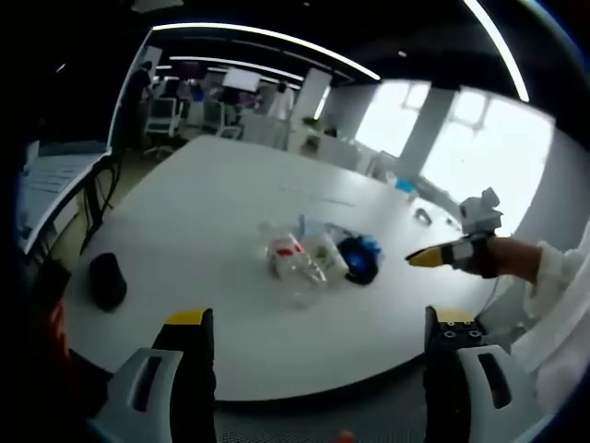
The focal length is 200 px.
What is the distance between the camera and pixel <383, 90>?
350.3 cm
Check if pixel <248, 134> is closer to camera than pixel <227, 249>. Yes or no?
no
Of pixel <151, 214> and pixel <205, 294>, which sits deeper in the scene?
pixel <151, 214>
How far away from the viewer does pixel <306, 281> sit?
34.6 cm
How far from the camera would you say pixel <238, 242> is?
36.1 cm
